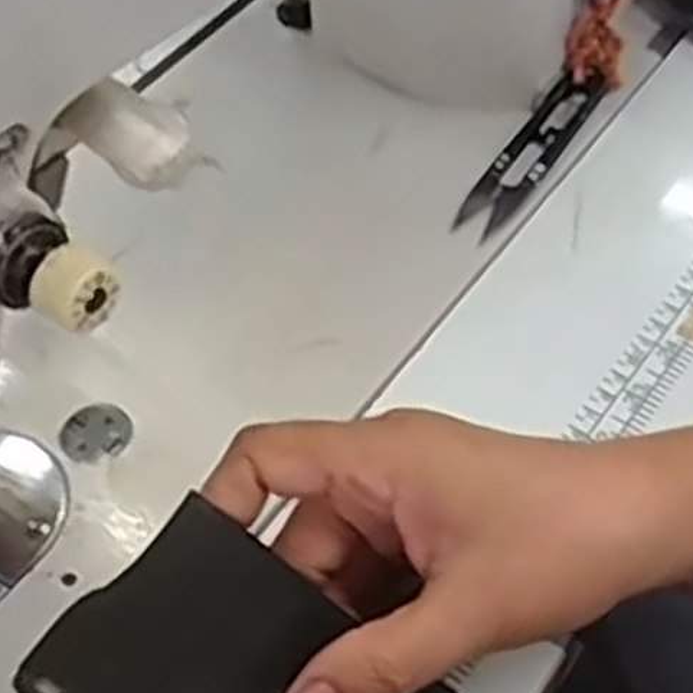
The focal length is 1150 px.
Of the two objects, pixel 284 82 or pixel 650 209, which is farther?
pixel 284 82

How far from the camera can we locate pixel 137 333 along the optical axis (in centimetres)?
44.1

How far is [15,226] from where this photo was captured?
29.7 cm

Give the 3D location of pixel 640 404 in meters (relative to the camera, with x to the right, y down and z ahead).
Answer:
(0.106, 0.021, 0.408)

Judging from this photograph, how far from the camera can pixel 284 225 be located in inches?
18.19

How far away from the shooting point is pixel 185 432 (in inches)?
16.24

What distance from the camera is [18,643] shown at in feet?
1.220

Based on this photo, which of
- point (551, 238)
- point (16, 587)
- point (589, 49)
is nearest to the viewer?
point (16, 587)

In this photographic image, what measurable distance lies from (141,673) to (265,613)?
0.119ft

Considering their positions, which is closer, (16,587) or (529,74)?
(16,587)

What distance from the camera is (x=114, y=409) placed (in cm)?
42.0

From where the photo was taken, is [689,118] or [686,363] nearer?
[686,363]

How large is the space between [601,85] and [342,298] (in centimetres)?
16.1

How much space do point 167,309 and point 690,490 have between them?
0.220m

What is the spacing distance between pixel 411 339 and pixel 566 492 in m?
0.138

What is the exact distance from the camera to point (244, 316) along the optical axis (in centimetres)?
43.7

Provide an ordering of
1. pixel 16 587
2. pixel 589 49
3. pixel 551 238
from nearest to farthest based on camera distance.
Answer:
pixel 16 587, pixel 551 238, pixel 589 49

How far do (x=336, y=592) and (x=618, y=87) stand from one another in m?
0.282

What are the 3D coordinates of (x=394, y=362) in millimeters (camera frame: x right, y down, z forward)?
(18, 6, 430)

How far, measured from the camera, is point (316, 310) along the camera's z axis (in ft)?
1.431

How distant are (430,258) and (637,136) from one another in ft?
0.358

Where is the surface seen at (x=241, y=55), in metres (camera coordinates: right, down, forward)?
(-0.046, -0.130, 0.541)

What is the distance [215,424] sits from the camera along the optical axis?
0.413m
